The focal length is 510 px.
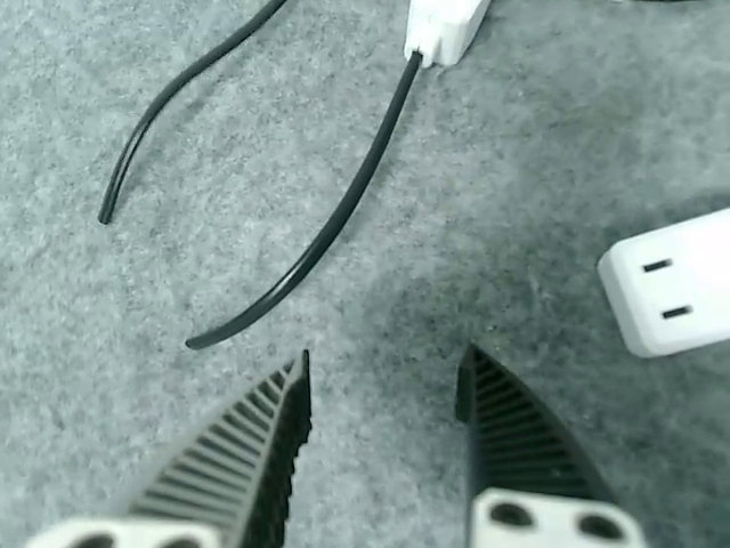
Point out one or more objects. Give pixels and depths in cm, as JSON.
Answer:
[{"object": "socket", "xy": [674, 295], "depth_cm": 12.5}]

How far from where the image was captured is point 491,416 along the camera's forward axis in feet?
0.309

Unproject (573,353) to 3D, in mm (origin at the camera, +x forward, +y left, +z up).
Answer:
(143, -59, -22)

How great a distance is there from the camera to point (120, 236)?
7.36 inches

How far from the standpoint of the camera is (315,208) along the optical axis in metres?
0.171

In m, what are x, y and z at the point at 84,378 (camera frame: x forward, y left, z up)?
(0.179, 0.096, -0.036)

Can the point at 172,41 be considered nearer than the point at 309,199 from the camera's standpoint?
No

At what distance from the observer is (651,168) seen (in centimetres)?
15.0

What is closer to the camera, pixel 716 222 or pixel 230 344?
pixel 716 222

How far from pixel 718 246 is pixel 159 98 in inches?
7.09

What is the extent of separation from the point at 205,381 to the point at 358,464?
5.7cm

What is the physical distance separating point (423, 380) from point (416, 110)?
0.088 meters

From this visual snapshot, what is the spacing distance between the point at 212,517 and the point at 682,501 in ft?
0.392

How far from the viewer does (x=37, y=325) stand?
18.9 cm

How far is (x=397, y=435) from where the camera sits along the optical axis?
0.491 feet

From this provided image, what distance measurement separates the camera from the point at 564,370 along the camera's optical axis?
143 millimetres

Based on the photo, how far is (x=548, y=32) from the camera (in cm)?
16.6

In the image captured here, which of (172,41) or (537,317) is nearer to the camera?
(537,317)
